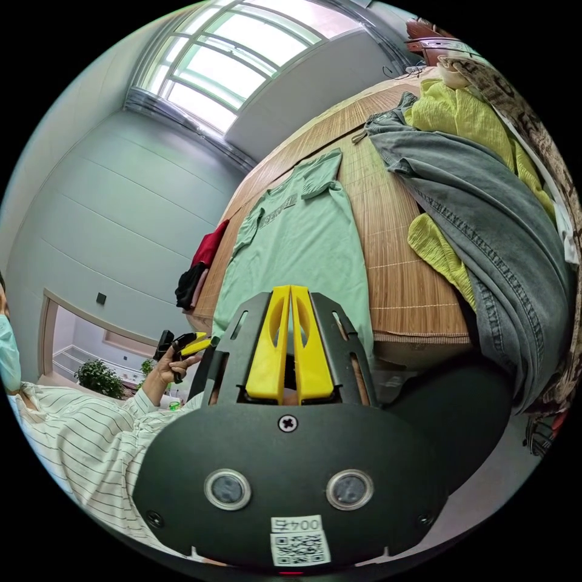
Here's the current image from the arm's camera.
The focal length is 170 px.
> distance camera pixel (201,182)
around 2.066m
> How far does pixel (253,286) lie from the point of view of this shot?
around 0.547m
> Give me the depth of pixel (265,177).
around 1.095m
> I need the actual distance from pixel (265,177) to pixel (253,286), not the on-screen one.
around 1.017m
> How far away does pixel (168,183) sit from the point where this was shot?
around 1.705m
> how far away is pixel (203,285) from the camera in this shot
around 1.092m
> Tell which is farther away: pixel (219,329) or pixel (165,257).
pixel (165,257)
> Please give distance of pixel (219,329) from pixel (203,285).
around 0.610m
